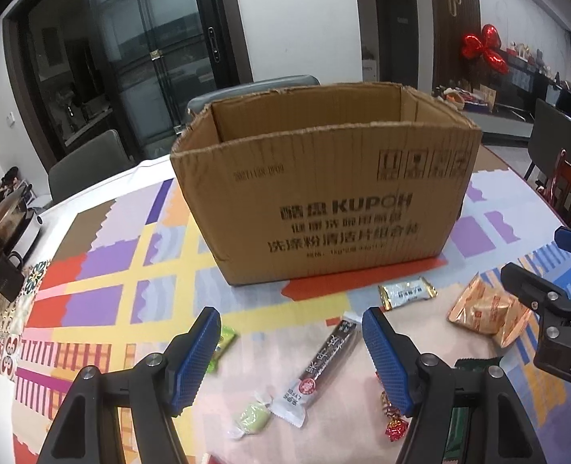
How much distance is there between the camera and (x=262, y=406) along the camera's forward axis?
0.522 ft

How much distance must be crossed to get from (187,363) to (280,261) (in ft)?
0.507

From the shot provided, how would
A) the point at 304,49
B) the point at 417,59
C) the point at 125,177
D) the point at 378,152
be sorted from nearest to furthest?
the point at 378,152 → the point at 125,177 → the point at 304,49 → the point at 417,59

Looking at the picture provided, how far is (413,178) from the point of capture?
0.536ft

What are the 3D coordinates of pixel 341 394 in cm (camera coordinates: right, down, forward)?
(4.4, 12.8, 16.3)

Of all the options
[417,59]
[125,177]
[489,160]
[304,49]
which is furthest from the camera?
[417,59]

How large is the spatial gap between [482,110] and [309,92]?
2.528 meters

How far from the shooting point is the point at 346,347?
0.586 ft

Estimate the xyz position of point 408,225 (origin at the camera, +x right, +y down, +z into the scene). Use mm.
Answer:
(107, -7, 198)

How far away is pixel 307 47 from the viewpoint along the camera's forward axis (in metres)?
1.020

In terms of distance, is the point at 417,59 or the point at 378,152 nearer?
the point at 378,152

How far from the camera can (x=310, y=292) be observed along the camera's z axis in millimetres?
237

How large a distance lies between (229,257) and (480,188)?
0.400m

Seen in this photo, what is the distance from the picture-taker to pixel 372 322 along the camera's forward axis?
0.099 m

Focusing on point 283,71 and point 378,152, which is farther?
point 283,71

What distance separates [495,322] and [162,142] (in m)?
1.725

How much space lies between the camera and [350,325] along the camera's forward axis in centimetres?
18.7

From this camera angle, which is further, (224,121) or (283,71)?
(283,71)

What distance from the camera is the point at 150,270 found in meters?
0.290

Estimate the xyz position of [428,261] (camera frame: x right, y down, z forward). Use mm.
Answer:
(157, 31, 239)

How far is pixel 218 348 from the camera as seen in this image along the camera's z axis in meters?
0.197

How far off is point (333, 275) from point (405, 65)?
3195mm

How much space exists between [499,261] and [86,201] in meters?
0.862
